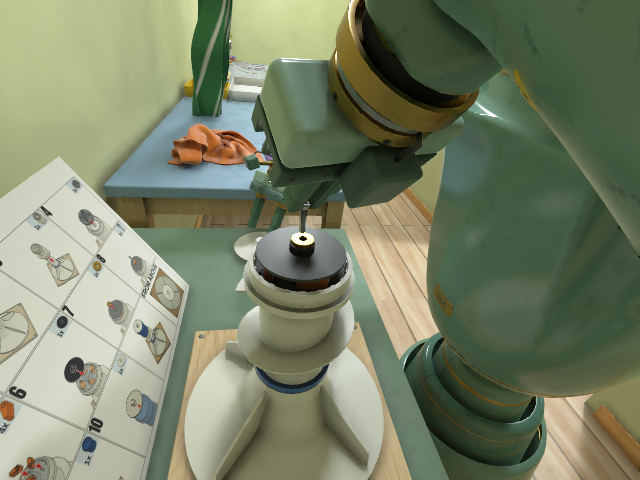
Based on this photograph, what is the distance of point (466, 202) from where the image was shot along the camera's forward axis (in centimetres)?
45.4

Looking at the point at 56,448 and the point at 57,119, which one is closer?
the point at 56,448

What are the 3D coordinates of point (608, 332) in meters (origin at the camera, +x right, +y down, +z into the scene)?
(0.273, 0.088, 0.304)

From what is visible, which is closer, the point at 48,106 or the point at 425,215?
the point at 48,106

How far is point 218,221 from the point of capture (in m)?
2.16

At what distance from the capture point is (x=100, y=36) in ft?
2.57

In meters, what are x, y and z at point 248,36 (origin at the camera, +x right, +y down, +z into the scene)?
(-0.947, -2.695, 4.249)

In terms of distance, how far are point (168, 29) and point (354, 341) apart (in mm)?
1550

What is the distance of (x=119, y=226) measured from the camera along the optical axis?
20.60 inches

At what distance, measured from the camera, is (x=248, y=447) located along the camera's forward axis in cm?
37.9

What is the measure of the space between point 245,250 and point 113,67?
0.62m

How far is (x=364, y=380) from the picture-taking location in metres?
0.48

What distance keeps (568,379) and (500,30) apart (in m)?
0.45

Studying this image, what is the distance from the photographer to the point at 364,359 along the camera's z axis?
0.53 m

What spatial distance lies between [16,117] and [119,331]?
38.9cm

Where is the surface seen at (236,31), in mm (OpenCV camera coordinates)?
(-1092, -2728, 4197)

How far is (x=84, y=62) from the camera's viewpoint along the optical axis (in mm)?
711

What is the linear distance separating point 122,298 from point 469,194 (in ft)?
1.69

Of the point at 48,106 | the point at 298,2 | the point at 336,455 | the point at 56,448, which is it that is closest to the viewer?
the point at 56,448

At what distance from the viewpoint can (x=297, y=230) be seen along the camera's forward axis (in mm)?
333

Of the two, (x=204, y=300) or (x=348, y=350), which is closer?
(x=348, y=350)

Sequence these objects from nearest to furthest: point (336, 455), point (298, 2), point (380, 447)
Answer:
point (336, 455)
point (380, 447)
point (298, 2)

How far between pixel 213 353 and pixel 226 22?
1.16 metres
